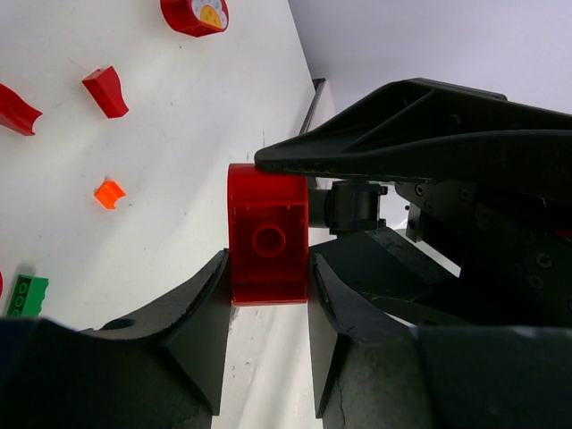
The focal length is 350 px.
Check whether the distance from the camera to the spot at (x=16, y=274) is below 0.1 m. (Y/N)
N
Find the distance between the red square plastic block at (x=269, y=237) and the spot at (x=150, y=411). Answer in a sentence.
From the red square plastic block at (x=269, y=237) to the spot at (x=150, y=411) it is 0.084 m.
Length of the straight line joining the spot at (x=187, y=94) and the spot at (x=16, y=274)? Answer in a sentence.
In the real scene, the spot at (x=187, y=94) and the spot at (x=16, y=274) are separated by 0.220 m, point to point.
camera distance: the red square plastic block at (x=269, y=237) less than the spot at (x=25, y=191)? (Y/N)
Y
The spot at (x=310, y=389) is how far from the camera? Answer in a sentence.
The camera sees the spot at (x=310, y=389) at a depth of 0.733 m.
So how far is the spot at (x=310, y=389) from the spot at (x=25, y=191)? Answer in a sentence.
The spot at (x=310, y=389) and the spot at (x=25, y=191) are 0.675 m apart.
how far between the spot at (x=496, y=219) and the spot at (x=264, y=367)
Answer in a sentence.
The spot at (x=496, y=219) and the spot at (x=264, y=367) are 0.484 m apart.
